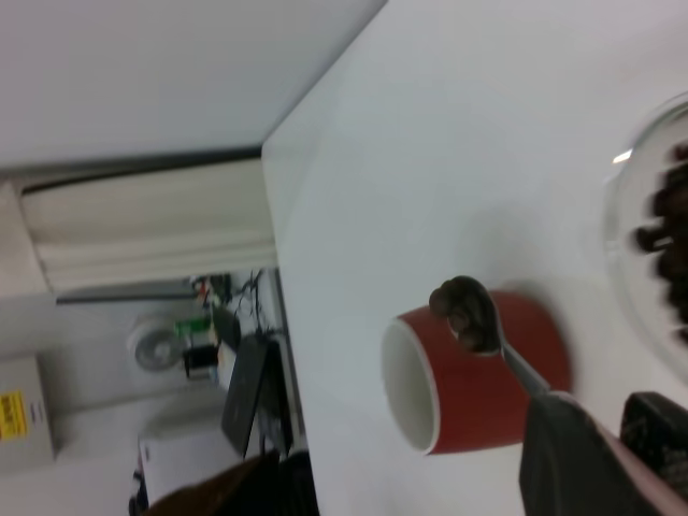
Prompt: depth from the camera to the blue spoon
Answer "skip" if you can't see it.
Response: skip

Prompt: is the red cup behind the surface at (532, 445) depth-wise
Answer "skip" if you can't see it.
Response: Yes.

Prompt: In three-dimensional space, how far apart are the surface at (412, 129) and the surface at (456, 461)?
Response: ~10.6 inches.

